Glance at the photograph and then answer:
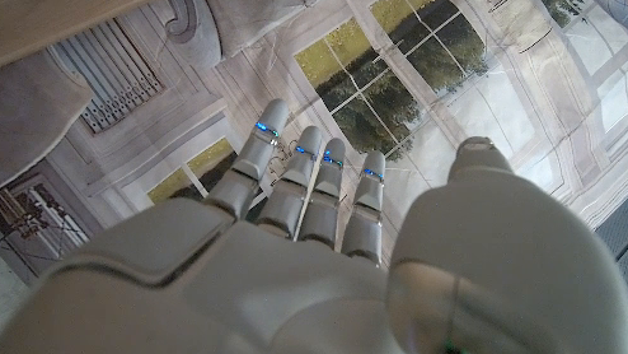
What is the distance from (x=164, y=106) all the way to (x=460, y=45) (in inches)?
23.29

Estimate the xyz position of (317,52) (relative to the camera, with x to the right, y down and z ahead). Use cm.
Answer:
(0.8, -23.1, 56.9)

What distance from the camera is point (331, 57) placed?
57.2 cm

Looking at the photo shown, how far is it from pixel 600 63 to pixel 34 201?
1.136 metres

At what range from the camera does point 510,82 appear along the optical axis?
0.565 meters

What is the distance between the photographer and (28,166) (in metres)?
0.478

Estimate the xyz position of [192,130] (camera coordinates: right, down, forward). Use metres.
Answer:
(-0.222, -0.079, 0.539)

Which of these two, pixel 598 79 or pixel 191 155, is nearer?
pixel 191 155

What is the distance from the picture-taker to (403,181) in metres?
0.543

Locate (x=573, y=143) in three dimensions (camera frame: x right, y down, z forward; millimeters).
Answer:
(595, -71, 602)

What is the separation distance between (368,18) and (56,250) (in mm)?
674

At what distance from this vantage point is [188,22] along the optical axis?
1.782ft

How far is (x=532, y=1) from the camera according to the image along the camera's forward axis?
0.599 meters

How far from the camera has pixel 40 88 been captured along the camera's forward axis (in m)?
0.490

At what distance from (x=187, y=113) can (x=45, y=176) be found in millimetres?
230

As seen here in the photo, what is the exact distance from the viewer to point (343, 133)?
0.566 meters

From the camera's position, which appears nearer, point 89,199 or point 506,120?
point 89,199

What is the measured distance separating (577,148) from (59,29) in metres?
1.023

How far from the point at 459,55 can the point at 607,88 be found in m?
0.383

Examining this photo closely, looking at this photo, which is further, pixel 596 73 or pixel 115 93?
pixel 596 73

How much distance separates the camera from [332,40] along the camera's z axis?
57.5 cm
